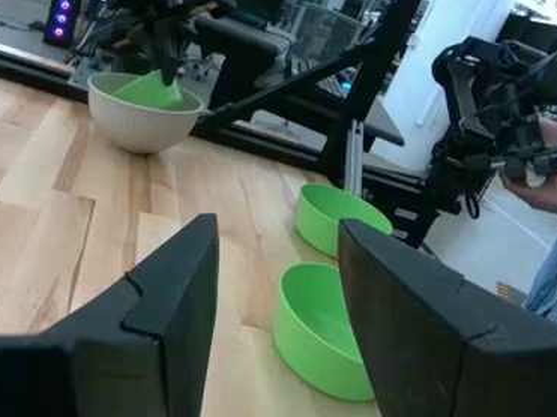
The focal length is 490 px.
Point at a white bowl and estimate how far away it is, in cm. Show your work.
Pixel: (143, 129)
Opposite edges: (89, 100), (191, 130)
Size in pixels = √((191 - 89)² + (130 - 100)²) = 106 px
Actual size ≈ 12.7 cm
Depth = focal length · actual size / size in pixels = 490 · 12.7 / 106 = 58.7 cm
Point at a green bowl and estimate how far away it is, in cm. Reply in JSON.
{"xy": [340, 206], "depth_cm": 61.9}
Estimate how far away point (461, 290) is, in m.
0.071
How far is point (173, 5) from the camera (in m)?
0.568
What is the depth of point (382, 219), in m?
0.598
